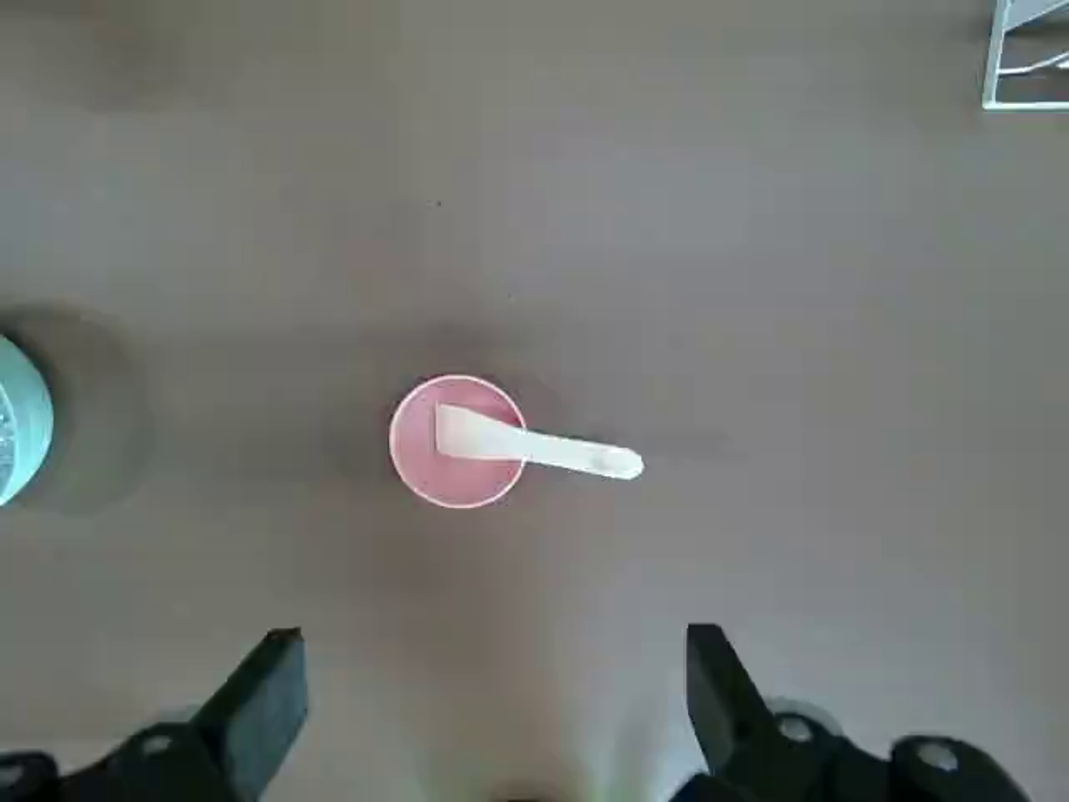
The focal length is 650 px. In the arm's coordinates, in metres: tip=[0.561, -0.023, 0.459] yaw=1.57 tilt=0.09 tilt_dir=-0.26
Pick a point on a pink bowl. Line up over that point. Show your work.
Pink bowl: pixel (451, 483)
Where the gripper would land: (539, 364)
Error right in the image ≈ -0.081 m
Error up in the image ≈ -0.103 m
Image right, in the arm's axes = (cos(yaw), sin(yaw)) = (cos(1.57), sin(1.57)) = (0.001, 1.000)
Image up, in the arm's axes = (-sin(yaw), cos(yaw)) = (-1.000, 0.001)
Move = error right × image right + error up × image up = -0.081 × (0.001, 1.000) + (-0.103) × (-1.000, 0.001) = (0.103, -0.081) m
Goal = tip + move = (0.561, -0.023) + (0.103, -0.081) = (0.664, -0.104) m
Distance to move = √(0.103² + (-0.081)²) = 0.131 m
Lined up to begin with (within 0.02 m)? 0.131 ≥ 0.02, so no
